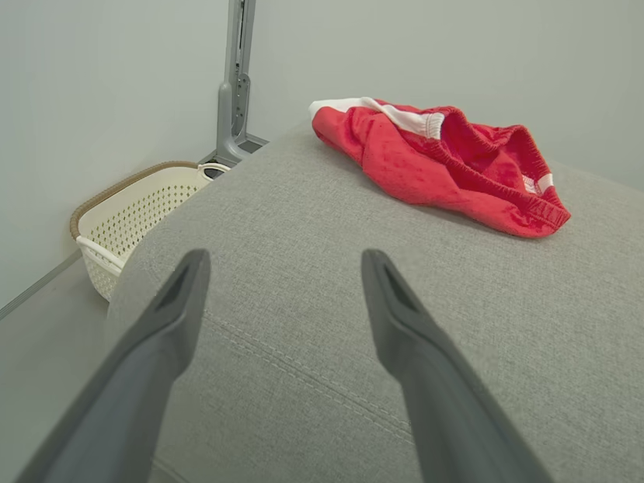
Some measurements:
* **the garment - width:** 9.6cm
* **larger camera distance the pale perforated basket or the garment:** the pale perforated basket
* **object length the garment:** 25.4cm
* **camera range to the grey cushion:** 27.2cm
